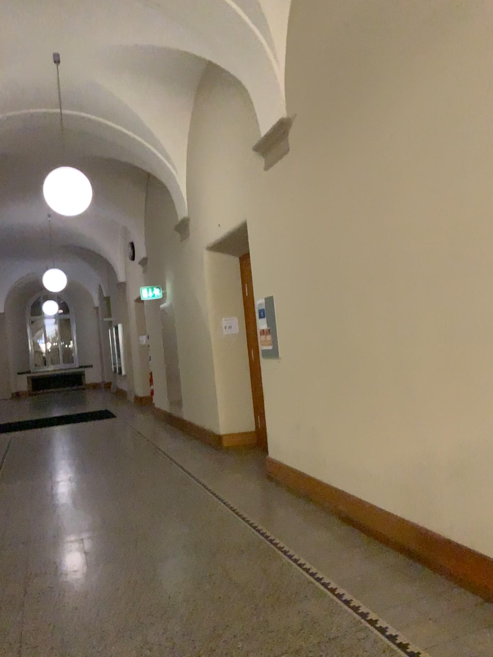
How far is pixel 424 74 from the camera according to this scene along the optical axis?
9.84ft

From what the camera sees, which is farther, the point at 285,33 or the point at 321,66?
the point at 285,33

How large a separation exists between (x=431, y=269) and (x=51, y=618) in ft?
9.49

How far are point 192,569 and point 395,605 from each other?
4.34 feet

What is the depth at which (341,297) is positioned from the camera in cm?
402

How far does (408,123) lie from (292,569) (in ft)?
9.09

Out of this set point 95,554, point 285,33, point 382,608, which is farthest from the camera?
point 285,33

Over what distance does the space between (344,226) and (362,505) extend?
200 cm

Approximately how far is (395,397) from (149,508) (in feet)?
8.39

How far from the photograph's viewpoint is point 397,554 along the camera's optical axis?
3.43 meters

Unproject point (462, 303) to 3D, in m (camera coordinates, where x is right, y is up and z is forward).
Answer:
(1.14, 0.10, 2.87)

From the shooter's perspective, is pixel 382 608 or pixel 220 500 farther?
pixel 220 500

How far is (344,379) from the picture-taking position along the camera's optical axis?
4.07 m

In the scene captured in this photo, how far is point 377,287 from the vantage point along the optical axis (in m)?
3.58

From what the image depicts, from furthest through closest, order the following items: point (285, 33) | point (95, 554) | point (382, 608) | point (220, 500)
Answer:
point (220, 500)
point (285, 33)
point (95, 554)
point (382, 608)

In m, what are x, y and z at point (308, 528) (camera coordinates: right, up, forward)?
(0.47, -1.54, 4.05)

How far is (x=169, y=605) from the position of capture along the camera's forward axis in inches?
121

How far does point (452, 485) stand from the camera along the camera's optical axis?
304 centimetres

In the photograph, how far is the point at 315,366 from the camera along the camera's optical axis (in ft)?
14.7

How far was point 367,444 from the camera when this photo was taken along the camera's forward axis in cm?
383

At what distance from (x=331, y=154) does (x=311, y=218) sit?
56 cm

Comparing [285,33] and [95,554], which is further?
[285,33]

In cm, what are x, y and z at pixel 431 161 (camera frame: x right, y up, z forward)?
(102, 88, 299)
